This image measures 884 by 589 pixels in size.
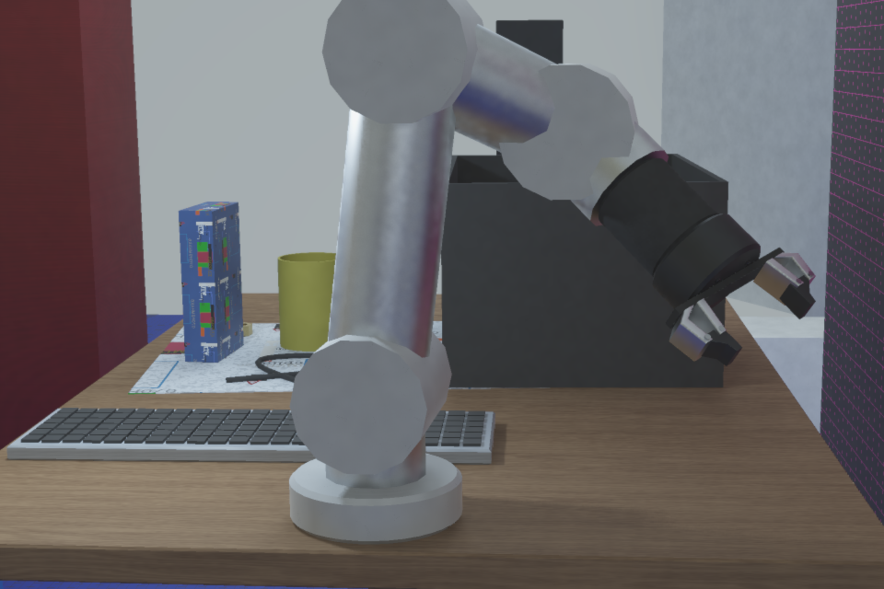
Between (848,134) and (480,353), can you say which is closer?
(480,353)

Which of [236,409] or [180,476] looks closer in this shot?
[180,476]

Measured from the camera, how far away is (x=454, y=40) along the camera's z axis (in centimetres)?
93.4

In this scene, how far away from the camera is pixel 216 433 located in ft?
4.06

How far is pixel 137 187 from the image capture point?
140.65 inches

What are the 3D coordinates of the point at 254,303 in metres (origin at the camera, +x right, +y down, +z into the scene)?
(-0.273, 0.013, 1.977)

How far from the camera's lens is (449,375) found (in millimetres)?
1083

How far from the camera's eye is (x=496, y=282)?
144.0cm

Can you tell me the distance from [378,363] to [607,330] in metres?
0.51

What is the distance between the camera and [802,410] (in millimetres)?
1358

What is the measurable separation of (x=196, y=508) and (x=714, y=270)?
1.472ft

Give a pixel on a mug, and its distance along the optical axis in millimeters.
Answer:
[305,299], 1636 millimeters

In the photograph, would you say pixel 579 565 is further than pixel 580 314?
No

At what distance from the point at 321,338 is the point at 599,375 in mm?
370

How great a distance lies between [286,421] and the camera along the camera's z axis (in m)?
1.27

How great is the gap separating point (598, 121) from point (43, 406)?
257.2 cm

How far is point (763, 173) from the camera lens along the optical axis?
20.675ft

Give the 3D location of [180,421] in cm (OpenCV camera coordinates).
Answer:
(-24.6, 11.9, 128.1)
